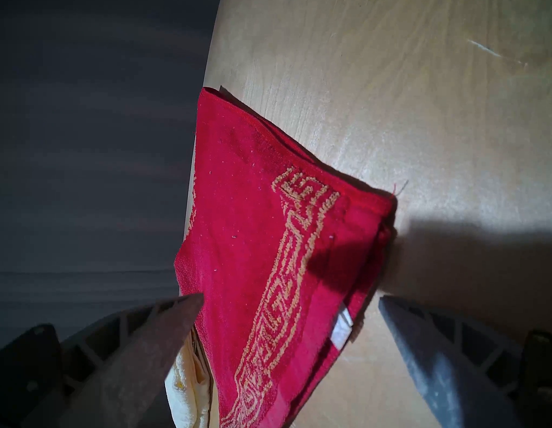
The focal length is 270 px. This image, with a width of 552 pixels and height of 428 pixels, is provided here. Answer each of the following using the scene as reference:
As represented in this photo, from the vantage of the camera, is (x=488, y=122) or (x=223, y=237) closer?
(x=488, y=122)

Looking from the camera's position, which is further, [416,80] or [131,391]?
[416,80]

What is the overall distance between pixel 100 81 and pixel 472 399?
41.86 inches

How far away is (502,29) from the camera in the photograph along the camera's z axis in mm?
69

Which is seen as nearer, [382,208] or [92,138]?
[382,208]

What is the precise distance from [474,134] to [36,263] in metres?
1.404

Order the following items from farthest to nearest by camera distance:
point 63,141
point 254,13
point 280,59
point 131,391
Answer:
point 63,141, point 254,13, point 280,59, point 131,391

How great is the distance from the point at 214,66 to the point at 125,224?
2.910ft

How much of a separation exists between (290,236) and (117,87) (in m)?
0.940

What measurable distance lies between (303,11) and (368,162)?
5.37 inches

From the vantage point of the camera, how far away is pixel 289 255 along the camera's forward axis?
0.167 meters

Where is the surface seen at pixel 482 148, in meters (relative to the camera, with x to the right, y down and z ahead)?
(0.070, -0.023, 0.080)

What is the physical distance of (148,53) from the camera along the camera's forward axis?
80.0cm

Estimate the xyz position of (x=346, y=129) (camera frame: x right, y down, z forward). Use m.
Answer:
(0.038, -0.047, 0.141)

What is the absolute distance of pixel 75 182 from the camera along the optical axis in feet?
2.960

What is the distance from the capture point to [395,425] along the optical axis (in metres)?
0.103

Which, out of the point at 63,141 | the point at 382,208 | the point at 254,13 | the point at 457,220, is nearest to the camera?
the point at 457,220

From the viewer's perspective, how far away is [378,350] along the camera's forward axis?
0.117m

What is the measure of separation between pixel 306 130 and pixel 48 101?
3.245 feet

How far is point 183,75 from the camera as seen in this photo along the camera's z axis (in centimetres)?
87.8

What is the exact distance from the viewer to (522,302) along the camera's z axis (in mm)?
66

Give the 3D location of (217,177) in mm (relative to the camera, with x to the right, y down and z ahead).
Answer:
(-70, -44, 316)

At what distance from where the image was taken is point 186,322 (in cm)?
9.7
